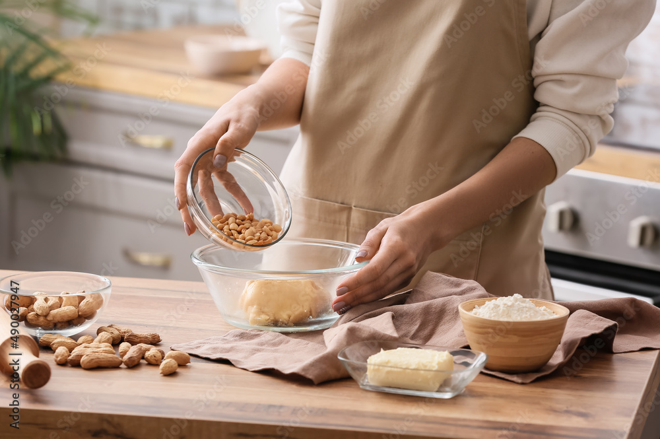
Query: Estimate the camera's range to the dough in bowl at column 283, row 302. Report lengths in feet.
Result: 4 ft
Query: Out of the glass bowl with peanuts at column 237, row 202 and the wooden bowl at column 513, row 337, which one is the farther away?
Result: the glass bowl with peanuts
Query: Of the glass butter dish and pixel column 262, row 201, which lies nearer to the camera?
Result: the glass butter dish
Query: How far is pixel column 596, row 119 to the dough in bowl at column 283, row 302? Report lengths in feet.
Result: 2 ft
